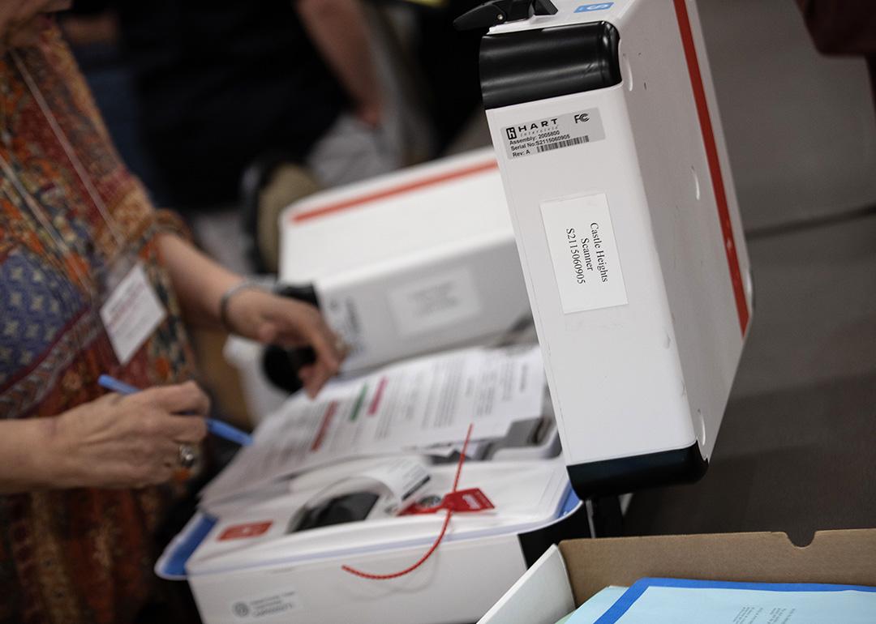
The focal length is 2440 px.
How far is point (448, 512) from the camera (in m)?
2.266
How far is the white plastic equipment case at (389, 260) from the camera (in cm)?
290.2
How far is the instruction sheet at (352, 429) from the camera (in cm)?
258.8
